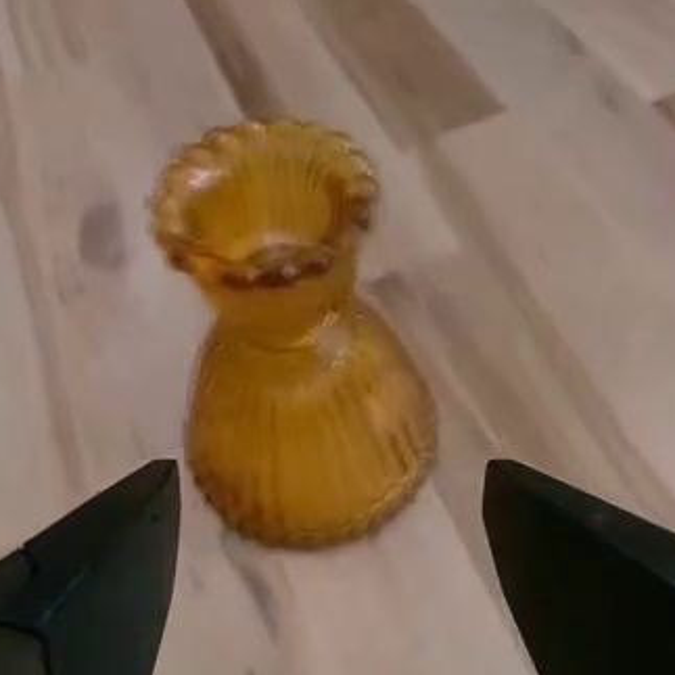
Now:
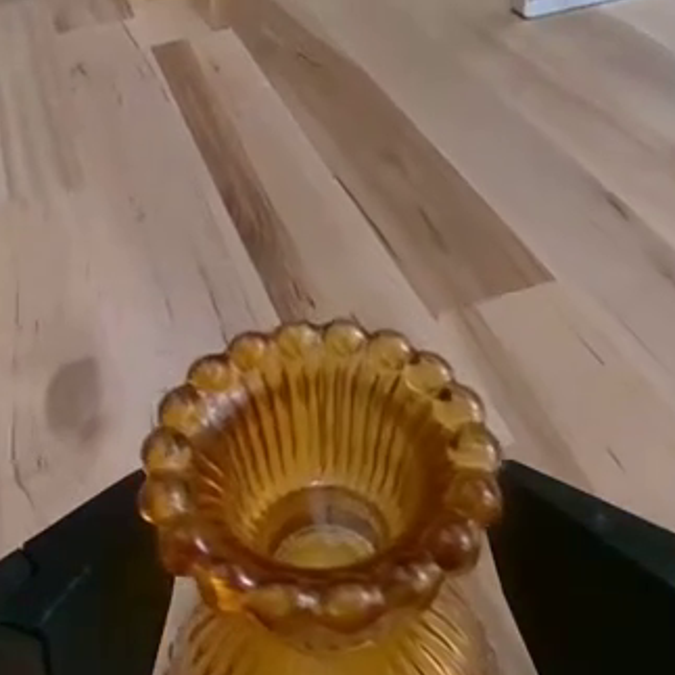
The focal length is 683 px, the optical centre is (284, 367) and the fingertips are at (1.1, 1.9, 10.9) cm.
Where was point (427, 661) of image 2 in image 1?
[363, 365]
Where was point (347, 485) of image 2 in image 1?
[292, 239]
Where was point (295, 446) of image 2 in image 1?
[255, 208]
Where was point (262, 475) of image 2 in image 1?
[235, 231]
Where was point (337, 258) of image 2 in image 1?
[315, 99]
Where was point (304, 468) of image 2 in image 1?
[263, 225]
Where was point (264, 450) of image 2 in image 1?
[234, 213]
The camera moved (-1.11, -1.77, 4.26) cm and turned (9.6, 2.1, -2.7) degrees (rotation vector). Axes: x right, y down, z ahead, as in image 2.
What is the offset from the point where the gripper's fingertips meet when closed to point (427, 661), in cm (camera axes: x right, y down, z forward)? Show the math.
Match in image 1: (363, 365)
Lens distortion: small
With the camera's turn undone = (363, 365) rotated by (-9.6, -2.1, 2.7) degrees = (336, 483)
Disparity in y = 483 - 661 = -178 px
Pixels from centre = 483 - 367 = 116 px
Depth = (focal length · move down - pixels from centre · move ahead) / disparity = (683 · (-1.77) - 116 · 4.26) / (-178) = (-1208.91 - 494.16) / (-178) = -1703.07 / (-178) = 9.6 cm
Right of the camera = (x - centre x) · depth / focal length = (427 - 284) · 9.6 / 683 = 2.0 cm
Down from the camera = (y - centre y) · depth / focal length = (661 - 367) · 9.6 / 683 = 4.1 cm
From the fingertips = (right, down, depth) - fingertips = (2.0, 4.1, 9.6) - (1.1, 1.9, 10.9) = (0.9, 2.2, -1.3) cm
Between the fingers? maybe
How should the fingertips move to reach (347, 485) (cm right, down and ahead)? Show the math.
Match in image 1: (292, 239)
Lens distortion: small
With the camera's turn undone = (292, 239) rotated by (-9.6, -2.1, 2.7) degrees = (270, 355)
Disparity in y = 355 - 485 = -130 px
Pixels from centre = 355 - 367 = -12 px
Depth = (focal length · move down - pixels from centre · move ahead) / disparity = (683 · (-1.77) - (-12) · 4.26) / (-130) = (-1208.91 - (-51.12)) / (-130) = -1157.79 / (-130) = 8.9 cm
Right of the camera = (x - centre x) · depth / focal length = (347 - 284) · 8.9 / 683 = 0.8 cm
Down from the camera = (y - centre y) · depth / focal length = (485 - 367) · 8.9 / 683 = 1.5 cm
From the fingertips = (right, down, depth) - fingertips = (0.8, 1.5, 8.9) - (1.1, 1.9, 10.9) = (-0.3, -0.4, -2.0) cm
Between the fingers? yes
